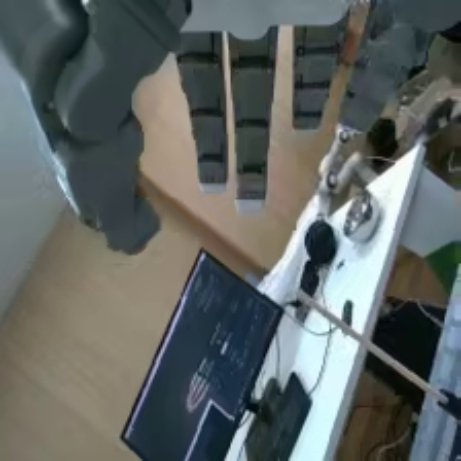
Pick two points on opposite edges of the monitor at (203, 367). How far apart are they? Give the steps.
Actual size ≈ 32.1 cm
Opposite edges: (159, 349), (252, 389)
Apparent size = √((252 - 159)² + (389 - 349)²) = 101 px
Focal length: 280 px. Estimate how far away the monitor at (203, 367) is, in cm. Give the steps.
Depth = focal length × actual size / apparent size = 280 × 32.1 / 101 = 89.0 cm
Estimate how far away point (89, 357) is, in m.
2.426
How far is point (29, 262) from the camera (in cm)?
245.6
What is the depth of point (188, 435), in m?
0.891
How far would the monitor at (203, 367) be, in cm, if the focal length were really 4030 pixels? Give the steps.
Depth = focal length × actual size / apparent size = 4030 × 32.1 / 101 = 1280.8 cm
